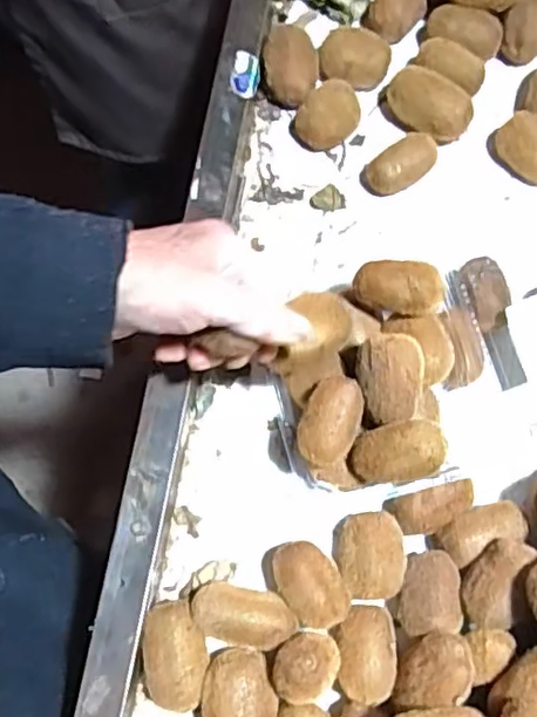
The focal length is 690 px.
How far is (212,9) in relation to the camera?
744 mm

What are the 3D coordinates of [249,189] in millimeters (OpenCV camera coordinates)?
(-13, -132, 585)

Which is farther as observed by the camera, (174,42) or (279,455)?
(174,42)

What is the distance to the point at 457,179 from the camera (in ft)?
1.942

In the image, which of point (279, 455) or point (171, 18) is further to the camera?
point (171, 18)

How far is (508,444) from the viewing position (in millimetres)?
498

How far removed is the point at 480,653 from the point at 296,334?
0.739ft

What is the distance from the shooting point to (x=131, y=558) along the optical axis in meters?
0.447

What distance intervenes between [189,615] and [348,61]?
0.450m

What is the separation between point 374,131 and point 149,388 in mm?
303

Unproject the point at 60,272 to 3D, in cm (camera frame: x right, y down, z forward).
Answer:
(-9.9, -3.9, 35.7)

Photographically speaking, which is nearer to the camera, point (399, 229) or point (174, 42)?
point (399, 229)

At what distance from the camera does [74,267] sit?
357mm

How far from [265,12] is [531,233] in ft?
0.949

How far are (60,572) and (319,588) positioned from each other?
0.222 m

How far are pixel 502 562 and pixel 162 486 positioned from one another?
8.89 inches

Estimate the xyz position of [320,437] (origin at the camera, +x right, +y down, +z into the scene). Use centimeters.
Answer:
(3.3, 5.0, 43.0)

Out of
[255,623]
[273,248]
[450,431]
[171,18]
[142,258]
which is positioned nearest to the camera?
[142,258]

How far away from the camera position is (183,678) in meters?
0.414

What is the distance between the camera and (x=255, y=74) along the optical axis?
0.592 m

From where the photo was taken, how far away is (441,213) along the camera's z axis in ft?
1.908

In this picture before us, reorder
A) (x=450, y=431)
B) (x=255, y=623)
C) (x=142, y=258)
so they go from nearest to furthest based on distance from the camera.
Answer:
(x=142, y=258), (x=255, y=623), (x=450, y=431)

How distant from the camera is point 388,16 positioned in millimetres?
621
